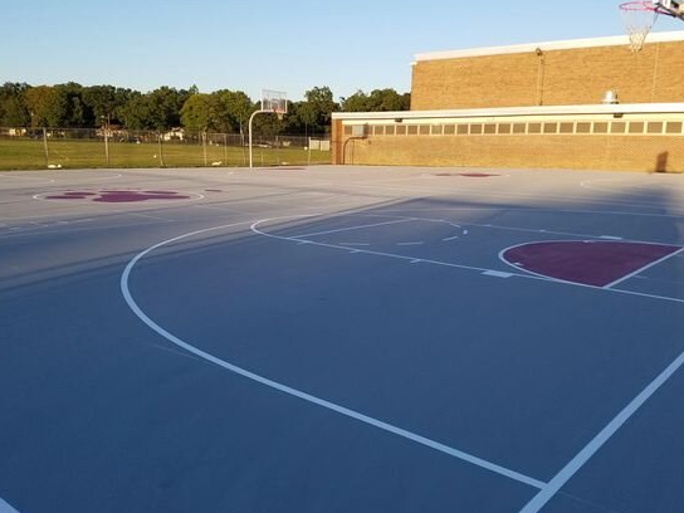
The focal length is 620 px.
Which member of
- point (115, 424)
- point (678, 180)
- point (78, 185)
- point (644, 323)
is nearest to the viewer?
point (115, 424)

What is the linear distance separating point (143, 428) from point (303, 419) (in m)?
1.16

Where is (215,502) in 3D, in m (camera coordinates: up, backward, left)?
(-1.42, -3.53, 0.73)

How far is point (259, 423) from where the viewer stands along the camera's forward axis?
14.9 ft

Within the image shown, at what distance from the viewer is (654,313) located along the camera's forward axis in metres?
7.66

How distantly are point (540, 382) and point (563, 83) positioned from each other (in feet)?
145

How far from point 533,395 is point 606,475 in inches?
50.7

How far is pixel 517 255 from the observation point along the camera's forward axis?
11409 millimetres

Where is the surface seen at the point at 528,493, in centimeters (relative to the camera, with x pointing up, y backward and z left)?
(-141, -364, -111)

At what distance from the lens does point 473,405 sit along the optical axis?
4.89 m

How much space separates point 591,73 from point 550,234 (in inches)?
1362

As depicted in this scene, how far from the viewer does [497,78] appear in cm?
4824

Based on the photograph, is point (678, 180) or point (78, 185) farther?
point (678, 180)

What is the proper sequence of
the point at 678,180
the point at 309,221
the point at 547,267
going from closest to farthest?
the point at 547,267, the point at 309,221, the point at 678,180

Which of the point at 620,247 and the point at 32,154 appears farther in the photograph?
the point at 32,154

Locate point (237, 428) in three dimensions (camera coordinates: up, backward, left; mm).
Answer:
(-1246, -4461, 762)

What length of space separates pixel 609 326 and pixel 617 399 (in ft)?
7.39

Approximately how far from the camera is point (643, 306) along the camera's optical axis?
8.04 meters

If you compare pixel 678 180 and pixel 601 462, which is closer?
pixel 601 462

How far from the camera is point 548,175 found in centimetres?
3349

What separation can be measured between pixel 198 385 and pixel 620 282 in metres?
6.91

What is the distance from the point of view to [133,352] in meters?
6.03

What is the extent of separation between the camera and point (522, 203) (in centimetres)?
2047
